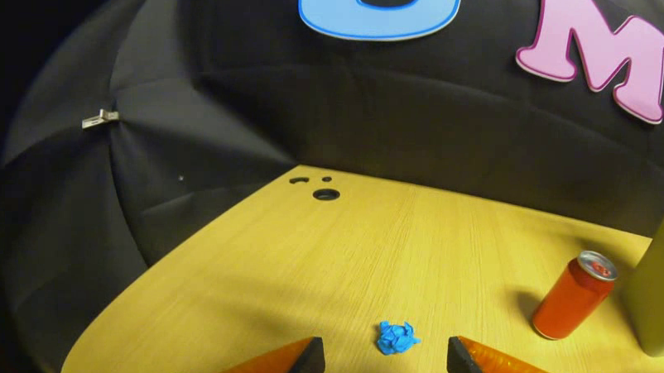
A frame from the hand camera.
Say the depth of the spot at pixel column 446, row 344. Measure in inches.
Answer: The spot at pixel column 446, row 344 sits about 7.8 in away.
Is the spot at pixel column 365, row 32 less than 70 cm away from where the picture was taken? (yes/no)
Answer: Yes
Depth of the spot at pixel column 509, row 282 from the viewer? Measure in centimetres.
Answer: Somewhere near 27.2 cm.
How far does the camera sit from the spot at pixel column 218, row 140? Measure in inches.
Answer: Depth: 24.2 in.
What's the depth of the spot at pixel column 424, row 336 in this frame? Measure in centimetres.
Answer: I'd estimate 21.4 cm.
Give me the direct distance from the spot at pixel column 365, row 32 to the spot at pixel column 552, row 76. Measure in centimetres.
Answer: About 33.6 cm, straight-line.
